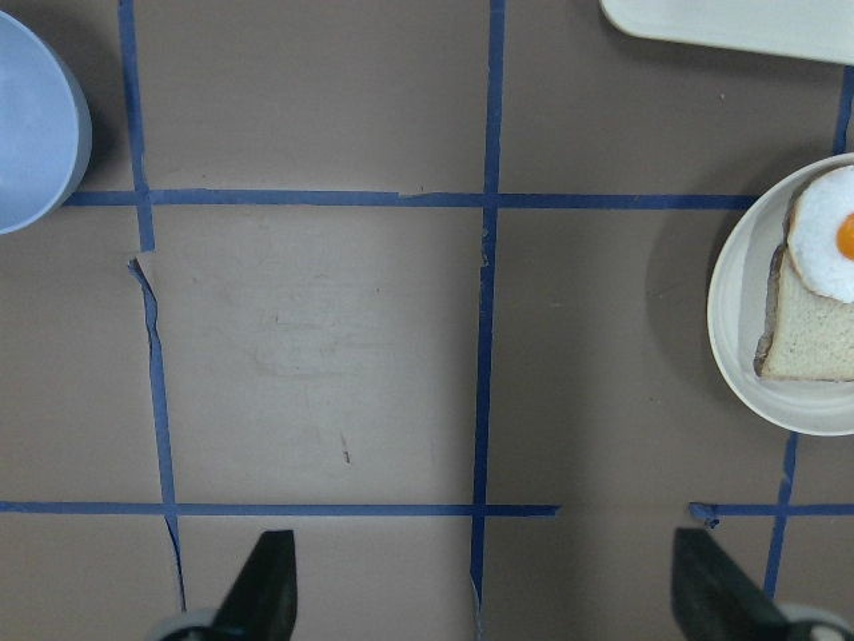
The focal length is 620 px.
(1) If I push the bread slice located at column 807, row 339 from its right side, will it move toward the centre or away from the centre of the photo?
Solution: toward the centre
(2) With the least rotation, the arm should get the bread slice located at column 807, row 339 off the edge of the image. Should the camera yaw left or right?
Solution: left
